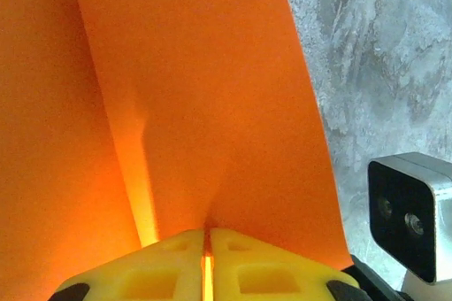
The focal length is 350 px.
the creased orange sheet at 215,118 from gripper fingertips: 1.4 inches
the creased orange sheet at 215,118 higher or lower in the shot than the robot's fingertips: higher
